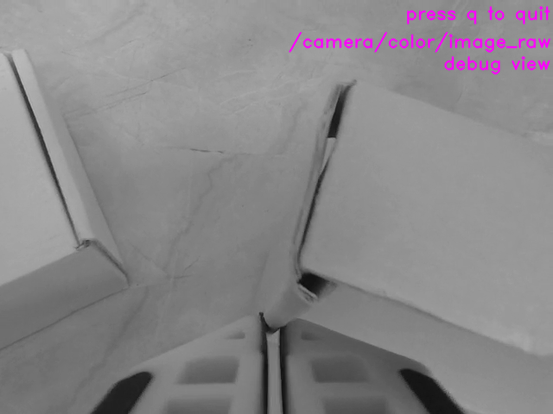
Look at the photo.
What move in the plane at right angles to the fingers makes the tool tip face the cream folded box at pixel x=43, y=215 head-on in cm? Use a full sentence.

To center the cream folded box at pixel x=43, y=215 on the tool axis, the gripper moves 7.8 cm to the left and 2.0 cm up.

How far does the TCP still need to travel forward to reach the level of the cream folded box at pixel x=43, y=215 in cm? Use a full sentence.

The along-axis distance from the fingertips to the cream folded box at pixel x=43, y=215 works out to 3.4 cm.

